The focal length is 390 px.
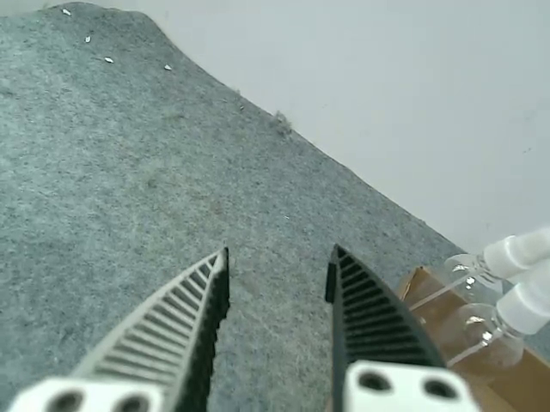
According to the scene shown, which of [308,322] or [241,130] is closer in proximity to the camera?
[308,322]

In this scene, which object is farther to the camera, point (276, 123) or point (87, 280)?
point (276, 123)

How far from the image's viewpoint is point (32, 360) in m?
0.23

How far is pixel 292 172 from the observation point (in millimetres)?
480

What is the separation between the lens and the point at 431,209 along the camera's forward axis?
536 millimetres

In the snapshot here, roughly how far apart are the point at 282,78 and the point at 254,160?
0.16 metres

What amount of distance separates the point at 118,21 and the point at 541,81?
0.54 metres

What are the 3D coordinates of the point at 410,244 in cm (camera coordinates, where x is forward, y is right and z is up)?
(48.2, 16.8, -4.3)

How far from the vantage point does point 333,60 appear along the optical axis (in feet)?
1.70

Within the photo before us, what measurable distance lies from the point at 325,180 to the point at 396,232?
0.360 feet

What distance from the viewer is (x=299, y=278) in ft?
1.20

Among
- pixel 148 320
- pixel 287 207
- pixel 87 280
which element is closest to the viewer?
pixel 148 320

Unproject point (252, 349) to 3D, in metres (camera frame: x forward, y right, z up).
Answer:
(0.292, -0.017, -0.106)

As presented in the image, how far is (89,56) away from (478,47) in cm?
45.1

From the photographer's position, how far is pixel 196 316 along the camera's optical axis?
0.09 m

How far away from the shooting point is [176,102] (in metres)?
0.48

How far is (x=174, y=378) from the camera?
78 millimetres

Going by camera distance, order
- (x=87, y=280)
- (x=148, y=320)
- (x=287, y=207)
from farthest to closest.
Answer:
1. (x=287, y=207)
2. (x=87, y=280)
3. (x=148, y=320)

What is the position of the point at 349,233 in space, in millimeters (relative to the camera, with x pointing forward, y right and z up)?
(444, 85, -28)

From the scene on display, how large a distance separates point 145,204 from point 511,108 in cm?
41.6

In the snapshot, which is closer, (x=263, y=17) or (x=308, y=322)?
(x=308, y=322)

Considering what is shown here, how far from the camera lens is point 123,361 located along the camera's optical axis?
0.08 metres
